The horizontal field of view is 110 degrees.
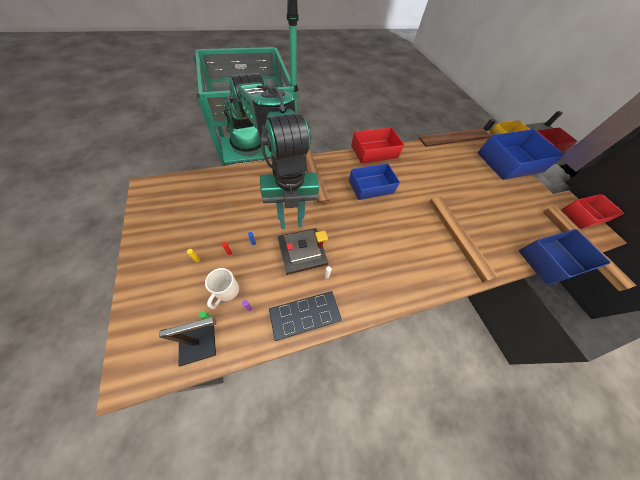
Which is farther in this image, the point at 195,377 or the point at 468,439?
the point at 468,439

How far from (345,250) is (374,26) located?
5.585 metres

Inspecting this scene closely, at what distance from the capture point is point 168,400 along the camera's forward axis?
1.264 m

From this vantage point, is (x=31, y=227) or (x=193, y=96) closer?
(x=31, y=227)

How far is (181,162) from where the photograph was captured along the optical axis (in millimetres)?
2193

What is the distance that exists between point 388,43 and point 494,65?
203.6cm

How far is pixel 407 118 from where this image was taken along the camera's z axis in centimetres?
291.6

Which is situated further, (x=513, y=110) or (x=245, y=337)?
(x=513, y=110)

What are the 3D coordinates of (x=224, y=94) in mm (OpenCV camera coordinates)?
(-468, -713, 1102)

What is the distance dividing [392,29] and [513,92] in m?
3.061

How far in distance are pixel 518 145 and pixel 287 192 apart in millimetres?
1545

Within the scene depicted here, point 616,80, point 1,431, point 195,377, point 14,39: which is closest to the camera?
point 195,377

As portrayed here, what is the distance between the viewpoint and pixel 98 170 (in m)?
2.058

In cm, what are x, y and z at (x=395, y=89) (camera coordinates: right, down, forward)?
(110.0, -219.3, 327.6)

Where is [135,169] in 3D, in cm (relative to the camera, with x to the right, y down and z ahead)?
(-172.4, -65.9, 210.0)

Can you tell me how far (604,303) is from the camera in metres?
1.146

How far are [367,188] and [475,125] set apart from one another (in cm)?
302.2

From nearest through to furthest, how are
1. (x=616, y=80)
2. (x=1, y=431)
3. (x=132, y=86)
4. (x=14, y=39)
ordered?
1. (x=1, y=431)
2. (x=616, y=80)
3. (x=132, y=86)
4. (x=14, y=39)

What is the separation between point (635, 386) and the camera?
4.936 ft

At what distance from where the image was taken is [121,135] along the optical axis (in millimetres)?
2315

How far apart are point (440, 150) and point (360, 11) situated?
4714mm

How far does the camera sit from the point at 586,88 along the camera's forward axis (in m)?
2.225

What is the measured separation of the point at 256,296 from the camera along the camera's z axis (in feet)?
2.480
